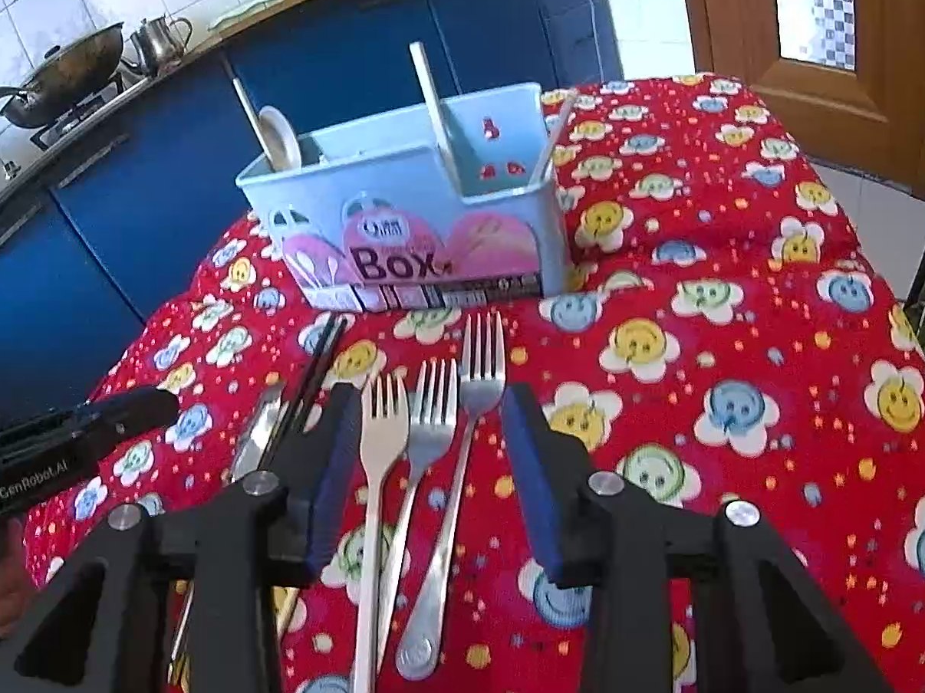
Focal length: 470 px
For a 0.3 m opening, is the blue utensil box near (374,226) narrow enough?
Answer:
Yep.
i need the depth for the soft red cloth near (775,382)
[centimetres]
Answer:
~16.8 cm.
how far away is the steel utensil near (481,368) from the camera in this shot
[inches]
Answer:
~9.5 in.
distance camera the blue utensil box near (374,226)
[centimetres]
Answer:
~26.3 cm.
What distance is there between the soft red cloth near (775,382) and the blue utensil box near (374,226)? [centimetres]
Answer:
~22.4 cm.
